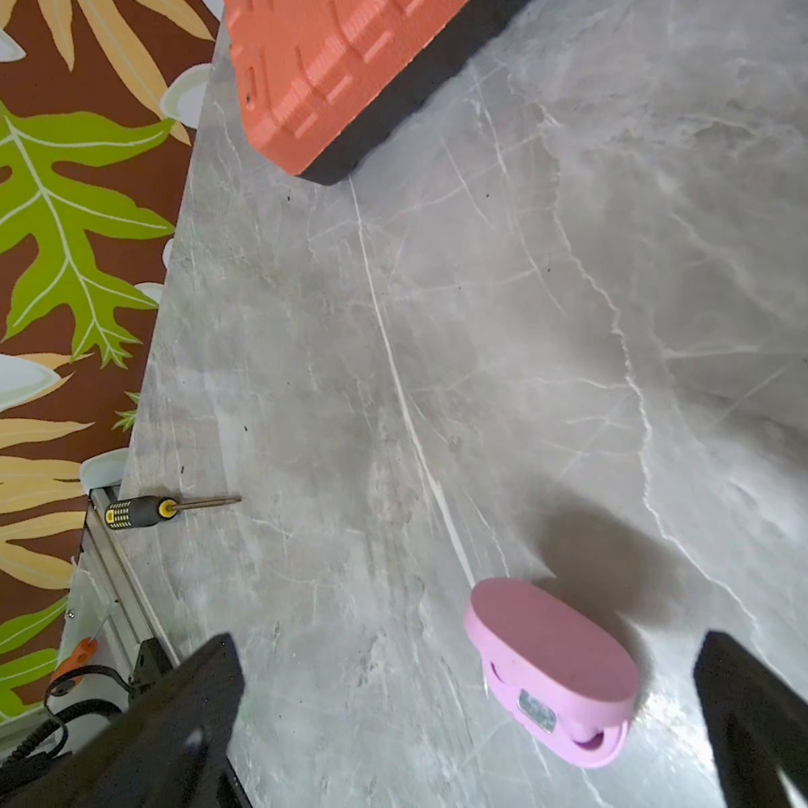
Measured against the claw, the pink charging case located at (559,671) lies right.
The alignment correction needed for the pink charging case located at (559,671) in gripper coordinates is 3.0 cm right and 3.9 cm down.
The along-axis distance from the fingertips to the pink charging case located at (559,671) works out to 2.4 cm.
